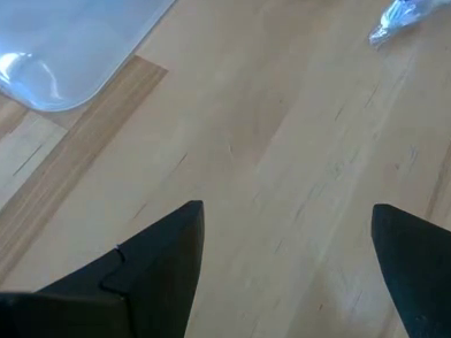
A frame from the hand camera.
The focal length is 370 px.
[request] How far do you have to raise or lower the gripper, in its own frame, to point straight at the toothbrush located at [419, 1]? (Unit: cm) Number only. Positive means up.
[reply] 6.5
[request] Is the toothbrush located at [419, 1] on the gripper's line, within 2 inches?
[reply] nope
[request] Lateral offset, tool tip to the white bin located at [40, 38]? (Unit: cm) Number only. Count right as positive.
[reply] -12.2
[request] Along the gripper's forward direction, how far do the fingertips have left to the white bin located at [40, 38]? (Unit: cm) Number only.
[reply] 10.4
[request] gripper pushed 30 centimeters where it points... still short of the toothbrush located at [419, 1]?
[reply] nope
